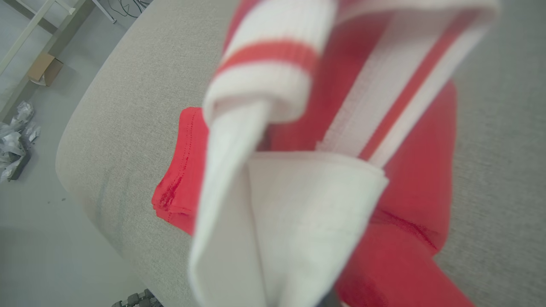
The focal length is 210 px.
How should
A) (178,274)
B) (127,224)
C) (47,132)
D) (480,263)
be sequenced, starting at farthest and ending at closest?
(47,132), (127,224), (178,274), (480,263)

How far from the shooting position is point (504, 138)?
0.413 feet

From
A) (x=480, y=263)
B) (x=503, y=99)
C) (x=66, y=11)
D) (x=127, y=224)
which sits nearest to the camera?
(x=480, y=263)

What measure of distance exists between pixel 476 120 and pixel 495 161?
0.030 m

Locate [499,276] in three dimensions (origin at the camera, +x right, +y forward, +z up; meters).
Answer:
(0.123, 0.105, -0.067)

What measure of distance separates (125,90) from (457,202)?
1.384 feet

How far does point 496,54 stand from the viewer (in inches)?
5.80

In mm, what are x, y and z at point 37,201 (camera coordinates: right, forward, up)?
(-1123, 950, -236)

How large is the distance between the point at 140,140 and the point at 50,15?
1886 mm

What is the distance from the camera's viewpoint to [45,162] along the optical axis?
1023mm

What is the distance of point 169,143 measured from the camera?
0.775 ft

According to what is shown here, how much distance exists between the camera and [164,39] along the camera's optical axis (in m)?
0.354

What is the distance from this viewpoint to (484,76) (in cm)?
14.4

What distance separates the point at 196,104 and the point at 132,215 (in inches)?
5.68

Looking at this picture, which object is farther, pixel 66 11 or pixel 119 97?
pixel 66 11

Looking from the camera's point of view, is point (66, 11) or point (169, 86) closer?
point (169, 86)

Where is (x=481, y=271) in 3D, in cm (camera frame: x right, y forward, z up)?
(11.5, 10.8, -6.6)

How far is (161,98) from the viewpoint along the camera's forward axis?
27.5cm

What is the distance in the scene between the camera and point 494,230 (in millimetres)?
112

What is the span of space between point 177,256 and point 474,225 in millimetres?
222

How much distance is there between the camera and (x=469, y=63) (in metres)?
0.151

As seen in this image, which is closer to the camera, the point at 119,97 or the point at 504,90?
the point at 504,90

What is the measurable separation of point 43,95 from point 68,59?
279 mm
